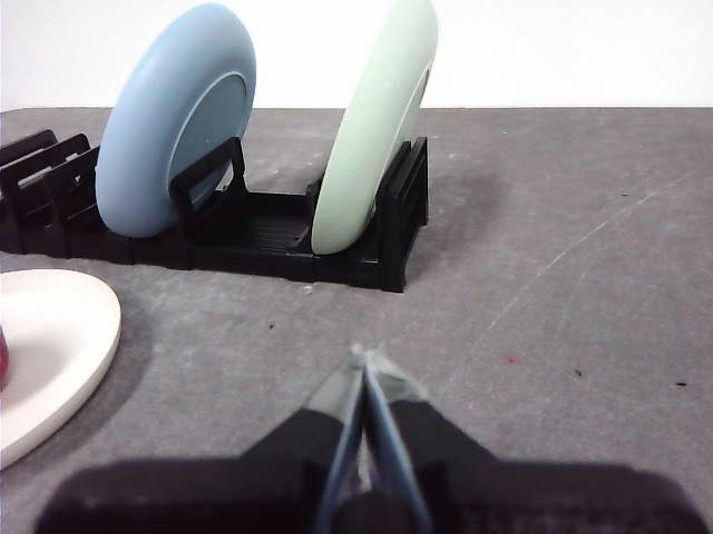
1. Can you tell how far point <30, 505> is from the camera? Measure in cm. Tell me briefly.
The distance between the lens and point <30, 505> is 24.2 cm.
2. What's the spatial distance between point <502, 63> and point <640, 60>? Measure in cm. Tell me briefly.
Between point <502, 63> and point <640, 60>, the distance is 17.2 cm.
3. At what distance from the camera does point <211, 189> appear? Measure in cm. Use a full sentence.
As far as I can tell, point <211, 189> is 45.6 cm from the camera.
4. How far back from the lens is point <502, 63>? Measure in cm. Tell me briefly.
Measured from the camera, point <502, 63> is 69.6 cm away.
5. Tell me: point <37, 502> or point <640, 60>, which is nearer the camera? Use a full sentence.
Point <37, 502> and point <640, 60> differ in depth, and the closer of them is point <37, 502>.
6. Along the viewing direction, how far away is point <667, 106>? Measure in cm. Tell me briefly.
The camera depth at point <667, 106> is 67.1 cm.
